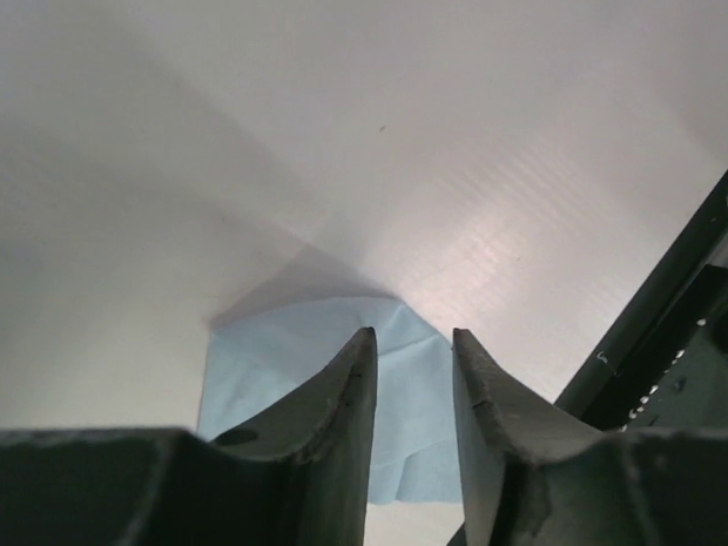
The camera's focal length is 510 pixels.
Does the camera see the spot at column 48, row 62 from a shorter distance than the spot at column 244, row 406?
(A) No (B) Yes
(B) Yes
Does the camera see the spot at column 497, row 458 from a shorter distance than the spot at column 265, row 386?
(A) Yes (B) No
(A) Yes
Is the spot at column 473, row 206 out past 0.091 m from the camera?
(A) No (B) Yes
(B) Yes
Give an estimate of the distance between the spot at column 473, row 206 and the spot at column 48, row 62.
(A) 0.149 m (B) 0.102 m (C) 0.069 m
(A) 0.149 m
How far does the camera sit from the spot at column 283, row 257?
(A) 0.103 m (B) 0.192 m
(B) 0.192 m
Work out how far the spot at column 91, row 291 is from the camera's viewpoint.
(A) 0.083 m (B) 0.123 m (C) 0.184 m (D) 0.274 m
(C) 0.184 m
